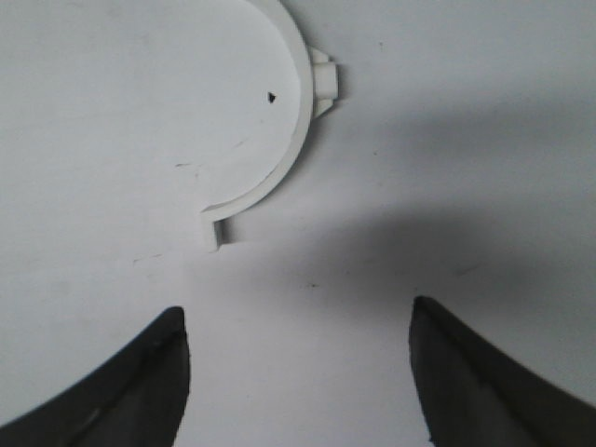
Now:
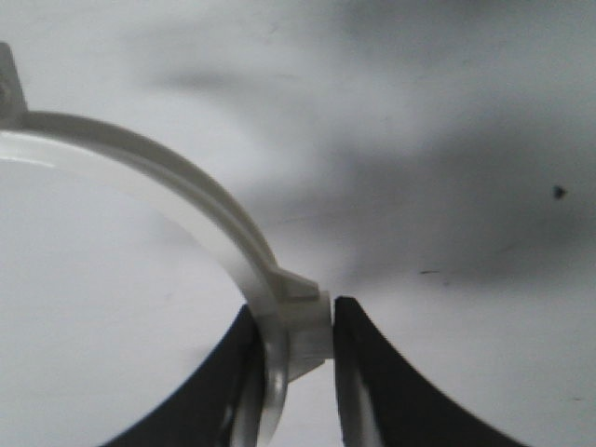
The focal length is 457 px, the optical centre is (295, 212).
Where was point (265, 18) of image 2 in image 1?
out of view
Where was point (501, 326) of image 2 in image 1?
[251, 215]
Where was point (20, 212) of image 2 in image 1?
out of view
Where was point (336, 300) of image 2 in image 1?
on the gripper
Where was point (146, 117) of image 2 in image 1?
out of view
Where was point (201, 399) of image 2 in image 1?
on the gripper
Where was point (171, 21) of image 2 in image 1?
out of view
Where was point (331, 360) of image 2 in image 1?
on the gripper
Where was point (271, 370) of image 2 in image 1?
on the gripper
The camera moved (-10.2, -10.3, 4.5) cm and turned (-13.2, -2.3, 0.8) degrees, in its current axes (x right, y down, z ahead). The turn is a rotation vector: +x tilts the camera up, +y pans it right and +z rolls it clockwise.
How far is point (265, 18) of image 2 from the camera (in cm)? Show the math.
Match in image 1: out of view, so can't triangulate
Estimated depth ≈ 15.6 cm
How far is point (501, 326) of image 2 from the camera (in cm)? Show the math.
Match in image 1: (251, 215)
Lens distortion: small
Without the rotation = (251, 215) rotated by (13.2, 2.3, -0.8) degrees = (268, 109)
Disparity in x = 268 - 501 = -233 px
Pixels from centre = 268 - 295 = -27 px
Depth = (focal length · move right - pixels from centre · move ahead) / disparity = (457 · (-10.2) - (-27) · 4.5) / (-233) = (-4661.4 - (-121.5)) / (-233) = -4539.9 / (-233) = 19.5 cm
